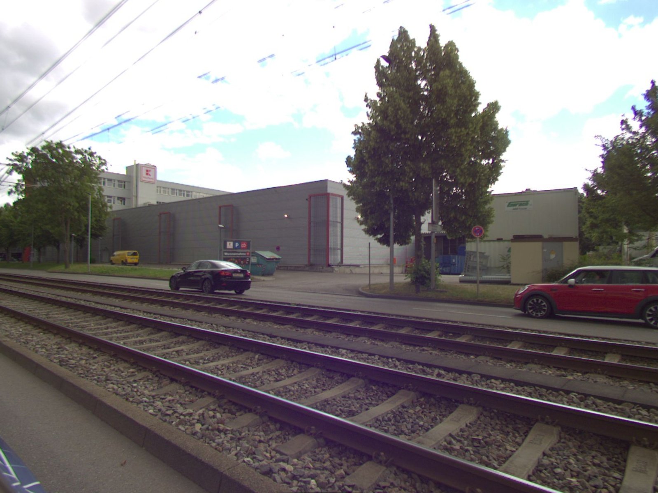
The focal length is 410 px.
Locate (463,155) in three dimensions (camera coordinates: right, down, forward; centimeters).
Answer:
(586, -388, 1797)

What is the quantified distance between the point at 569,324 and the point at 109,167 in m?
53.8

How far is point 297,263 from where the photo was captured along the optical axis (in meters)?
45.2

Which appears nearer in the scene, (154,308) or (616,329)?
(616,329)

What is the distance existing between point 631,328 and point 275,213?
40.7m

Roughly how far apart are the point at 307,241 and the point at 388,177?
87.0ft

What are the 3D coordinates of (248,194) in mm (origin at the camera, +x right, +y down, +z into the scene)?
(-9884, -6278, 50418)

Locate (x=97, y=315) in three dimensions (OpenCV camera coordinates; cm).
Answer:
(-547, 159, 964)

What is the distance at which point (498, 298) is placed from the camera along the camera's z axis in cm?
1499

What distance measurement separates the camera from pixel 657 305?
31.2ft

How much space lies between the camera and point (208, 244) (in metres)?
55.4

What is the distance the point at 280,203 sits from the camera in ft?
155

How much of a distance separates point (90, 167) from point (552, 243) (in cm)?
5015

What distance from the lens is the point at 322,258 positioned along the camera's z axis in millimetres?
42848

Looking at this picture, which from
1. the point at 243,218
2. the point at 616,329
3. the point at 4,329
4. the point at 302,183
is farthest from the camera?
the point at 243,218

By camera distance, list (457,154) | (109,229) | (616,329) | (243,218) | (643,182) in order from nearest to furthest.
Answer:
(616,329) → (643,182) → (457,154) → (243,218) → (109,229)

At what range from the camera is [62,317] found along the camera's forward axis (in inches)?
378

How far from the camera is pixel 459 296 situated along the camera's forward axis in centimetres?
1577

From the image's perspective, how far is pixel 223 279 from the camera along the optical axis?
1596 centimetres

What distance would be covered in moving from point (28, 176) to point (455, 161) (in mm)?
47472

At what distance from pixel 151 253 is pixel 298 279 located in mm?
40911

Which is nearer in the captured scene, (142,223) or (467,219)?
(467,219)

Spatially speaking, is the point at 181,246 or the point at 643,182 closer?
the point at 643,182
